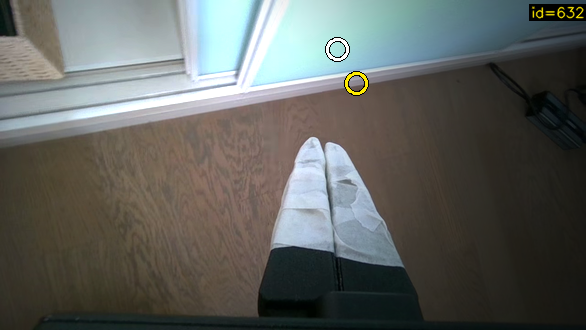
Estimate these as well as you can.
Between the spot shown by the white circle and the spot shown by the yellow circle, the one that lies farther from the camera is the spot shown by the yellow circle.
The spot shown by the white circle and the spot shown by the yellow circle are 26 centimeters apart.
